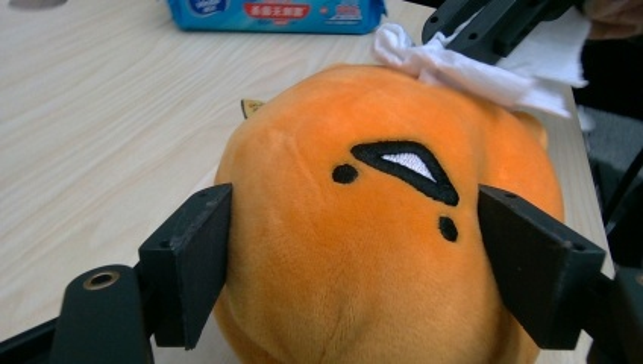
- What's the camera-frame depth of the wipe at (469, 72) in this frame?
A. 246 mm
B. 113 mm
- B
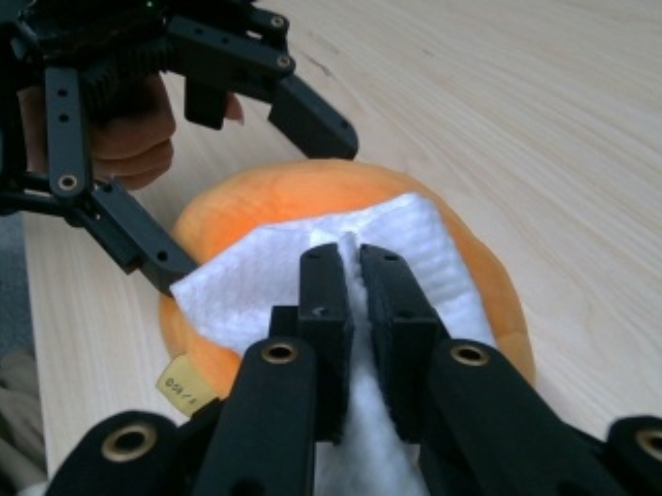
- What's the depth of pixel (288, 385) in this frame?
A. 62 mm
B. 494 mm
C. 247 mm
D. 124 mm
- A
